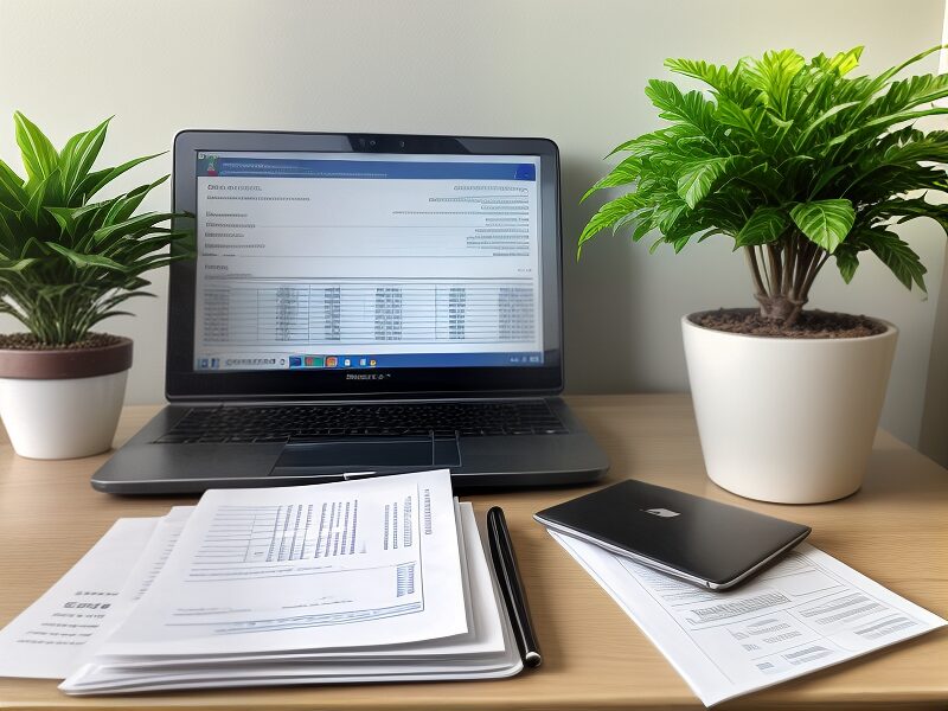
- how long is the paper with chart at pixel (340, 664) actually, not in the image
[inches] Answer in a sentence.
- In real life, the paper with chart at pixel (340, 664) is about 9.8 inches long.
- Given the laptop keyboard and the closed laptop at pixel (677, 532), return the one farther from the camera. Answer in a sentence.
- Depth comparison of the laptop keyboard and the closed laptop at pixel (677, 532): the farther is the laptop keyboard.
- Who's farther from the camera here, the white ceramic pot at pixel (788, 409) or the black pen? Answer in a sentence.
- From the camera's viewpoint, the farther of the white ceramic pot at pixel (788, 409) and the black pen is the white ceramic pot.
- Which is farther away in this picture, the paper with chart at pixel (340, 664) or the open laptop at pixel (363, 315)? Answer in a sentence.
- Measured from the camera, the farther of the paper with chart at pixel (340, 664) and the open laptop at pixel (363, 315) is the open laptop.
